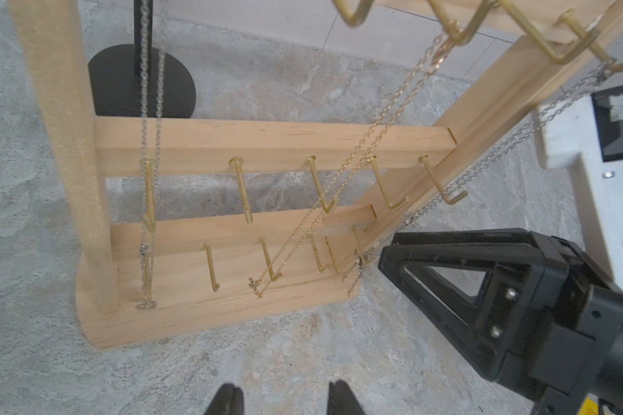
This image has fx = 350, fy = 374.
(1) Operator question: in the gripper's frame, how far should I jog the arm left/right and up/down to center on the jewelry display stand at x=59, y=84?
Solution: Left by 6.2 centimetres, up by 7.0 centimetres.
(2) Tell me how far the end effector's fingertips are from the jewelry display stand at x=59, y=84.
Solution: 10.1 centimetres.
